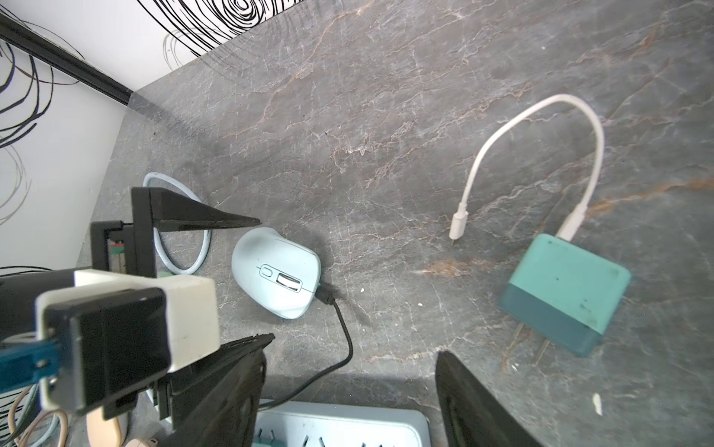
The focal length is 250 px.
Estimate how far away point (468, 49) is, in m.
0.21
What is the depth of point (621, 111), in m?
0.15
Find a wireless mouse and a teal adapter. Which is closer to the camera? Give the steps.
Wireless mouse: pixel (273, 266), depth ≈ 21.0 cm
Teal adapter: pixel (566, 287), depth ≈ 12.6 cm
Depths: 12.6 < 21.0
Answer: teal adapter
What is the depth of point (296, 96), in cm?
29.9
